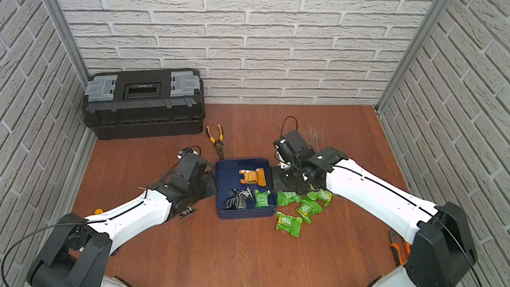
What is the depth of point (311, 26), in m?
1.002
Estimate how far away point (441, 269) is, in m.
0.433
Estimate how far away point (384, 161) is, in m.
1.067
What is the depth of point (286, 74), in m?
1.161
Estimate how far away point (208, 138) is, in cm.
111.2
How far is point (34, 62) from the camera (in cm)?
85.6
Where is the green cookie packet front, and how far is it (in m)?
(307, 208), 0.927 m
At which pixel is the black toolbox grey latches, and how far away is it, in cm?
(151, 102), 99.9 cm
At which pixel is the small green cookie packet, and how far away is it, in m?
(262, 198), 0.942 m
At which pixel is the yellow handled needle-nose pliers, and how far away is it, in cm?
(219, 143), 110.3 cm
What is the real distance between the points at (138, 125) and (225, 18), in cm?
46.5
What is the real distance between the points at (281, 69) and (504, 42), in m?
0.623
